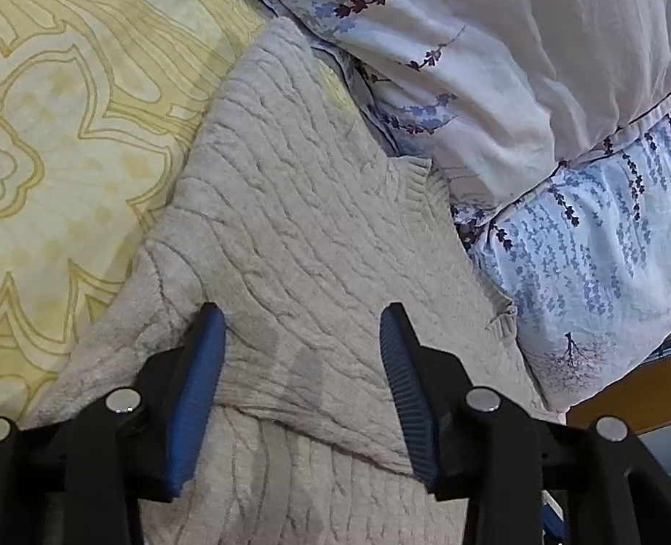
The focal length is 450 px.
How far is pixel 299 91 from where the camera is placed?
18.3cm

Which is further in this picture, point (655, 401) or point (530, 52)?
point (655, 401)

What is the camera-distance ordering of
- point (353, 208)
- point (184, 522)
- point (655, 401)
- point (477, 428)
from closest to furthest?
point (477, 428), point (184, 522), point (353, 208), point (655, 401)

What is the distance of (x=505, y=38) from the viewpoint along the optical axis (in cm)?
23.5

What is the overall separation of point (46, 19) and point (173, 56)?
56 mm

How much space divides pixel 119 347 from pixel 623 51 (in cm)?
33.5

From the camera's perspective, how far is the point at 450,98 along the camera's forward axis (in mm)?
254

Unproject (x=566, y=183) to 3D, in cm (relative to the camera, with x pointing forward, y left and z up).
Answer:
(36.2, -21.1, 7.4)

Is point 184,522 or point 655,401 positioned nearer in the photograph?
point 184,522

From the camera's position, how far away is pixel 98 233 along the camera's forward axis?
0.350 ft

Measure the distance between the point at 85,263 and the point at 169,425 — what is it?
2.09 inches

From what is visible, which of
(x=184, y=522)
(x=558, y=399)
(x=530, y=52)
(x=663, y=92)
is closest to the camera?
(x=184, y=522)

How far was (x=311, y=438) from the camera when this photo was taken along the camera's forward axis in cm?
14.8

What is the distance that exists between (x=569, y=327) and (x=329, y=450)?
0.352 metres

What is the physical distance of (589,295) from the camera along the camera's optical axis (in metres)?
0.394

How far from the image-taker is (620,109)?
0.968ft

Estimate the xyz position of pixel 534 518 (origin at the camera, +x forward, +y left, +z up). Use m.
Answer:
(0.054, -0.029, -0.037)

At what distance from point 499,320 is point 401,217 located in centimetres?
18.2

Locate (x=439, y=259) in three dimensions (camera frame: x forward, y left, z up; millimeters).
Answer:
(299, -70, 8)

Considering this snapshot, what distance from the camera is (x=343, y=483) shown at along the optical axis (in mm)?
158

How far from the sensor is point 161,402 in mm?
79

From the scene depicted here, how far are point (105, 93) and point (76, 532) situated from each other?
12.3cm
